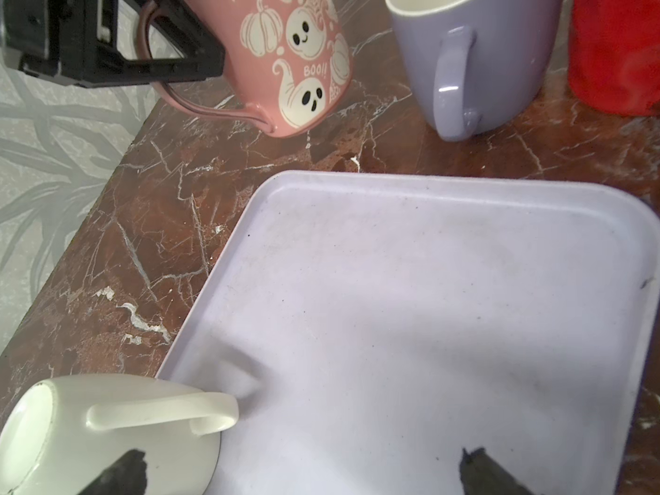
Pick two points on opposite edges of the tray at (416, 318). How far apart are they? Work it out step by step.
Actual size ≈ 29.3 cm
Edges: (160, 367), (642, 367)
Apparent size = 642 - 160 = 482 px
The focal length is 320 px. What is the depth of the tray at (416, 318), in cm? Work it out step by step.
Depth = focal length · actual size / apparent size = 320 · 29.3 / 482 = 19.5 cm
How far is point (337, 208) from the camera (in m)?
0.255
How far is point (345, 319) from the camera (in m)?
0.212
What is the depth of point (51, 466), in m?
0.150
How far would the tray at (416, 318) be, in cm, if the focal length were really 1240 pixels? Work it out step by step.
Depth = focal length · actual size / apparent size = 1240 · 29.3 / 482 = 75.4 cm
